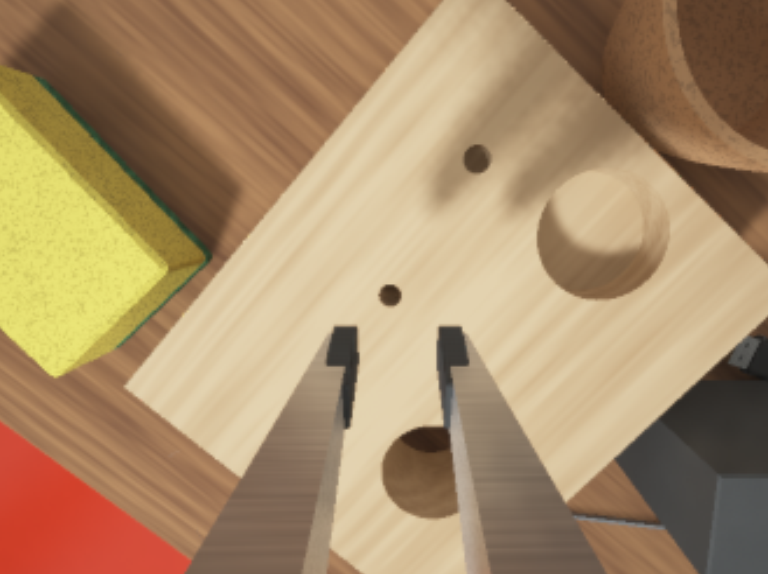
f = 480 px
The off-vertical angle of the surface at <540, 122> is 90°.
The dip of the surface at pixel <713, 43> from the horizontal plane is 0°.
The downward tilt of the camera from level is 79°.
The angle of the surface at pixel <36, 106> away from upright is 0°.
